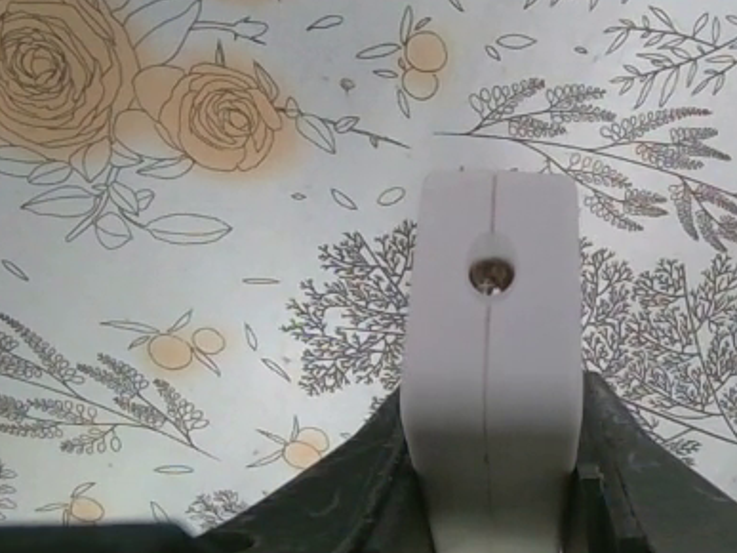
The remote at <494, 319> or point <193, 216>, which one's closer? The remote at <494, 319>
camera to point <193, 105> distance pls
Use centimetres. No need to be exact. Roughly 21cm
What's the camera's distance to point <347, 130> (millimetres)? Roughly 208mm
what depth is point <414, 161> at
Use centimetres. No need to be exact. Roughly 21cm
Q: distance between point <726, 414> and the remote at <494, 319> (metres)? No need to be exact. Roughly 0.17m
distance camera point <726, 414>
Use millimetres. Roughly 234mm
